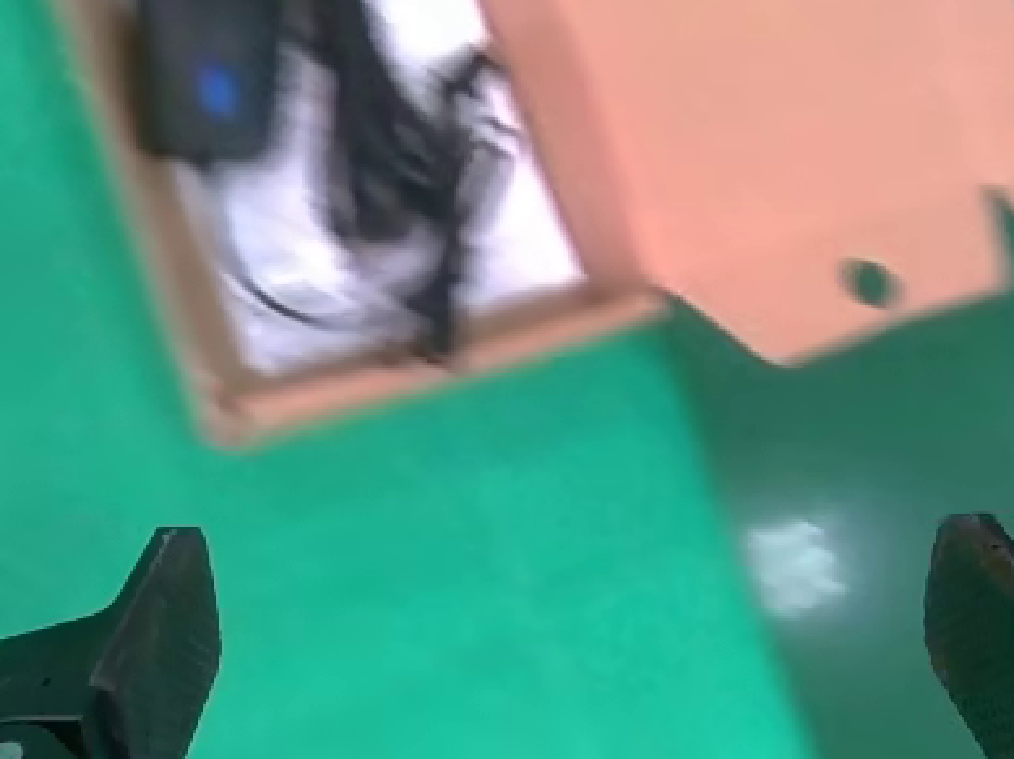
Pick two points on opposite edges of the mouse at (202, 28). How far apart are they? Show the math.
Actual size ≈ 5.3 cm
Endpoints: (136, 28), (282, 28)
Size in the image = 282 - 136 = 146 px
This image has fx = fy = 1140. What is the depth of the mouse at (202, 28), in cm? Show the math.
Distance from the camera = focal length · actual size / size in the image = 1140 · 5.3 / 146 = 41.4 cm
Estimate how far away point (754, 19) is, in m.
0.459
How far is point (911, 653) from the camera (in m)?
0.532
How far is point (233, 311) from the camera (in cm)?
42.5
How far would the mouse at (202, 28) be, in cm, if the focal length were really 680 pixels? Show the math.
Distance from the camera = focal length · actual size / size in the image = 680 · 5.3 / 146 = 24.7 cm
